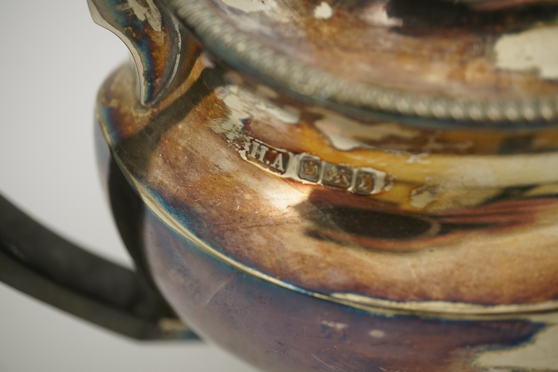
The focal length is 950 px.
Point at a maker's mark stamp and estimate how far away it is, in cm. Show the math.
Location: (313, 169)
Opposite edges: (240, 151), (384, 186)
Size in pixels = √((384 − 240)² + (186 − 151)²) = 148 px
True size ≈ 2.0 cm
Depth = focal length × true size / size in pixels = 950 × 2.0 / 148 = 12.8 cm
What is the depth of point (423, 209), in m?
0.13
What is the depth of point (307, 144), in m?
0.13
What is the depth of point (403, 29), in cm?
12.5
